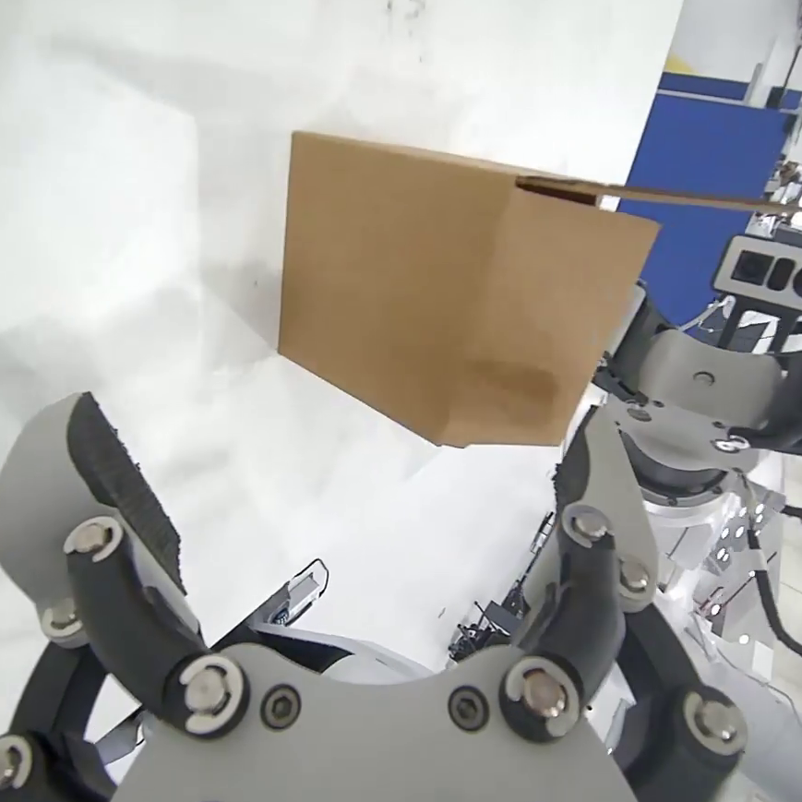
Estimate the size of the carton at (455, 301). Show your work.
Physical size ≈ 11.0 cm
Edge pixels: (285, 240), (602, 354)
Size in the image = √((602 − 285)² + (354 − 240)²) = 337 px
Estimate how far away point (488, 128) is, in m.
0.22
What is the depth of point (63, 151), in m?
0.10
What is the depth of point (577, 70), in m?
0.27
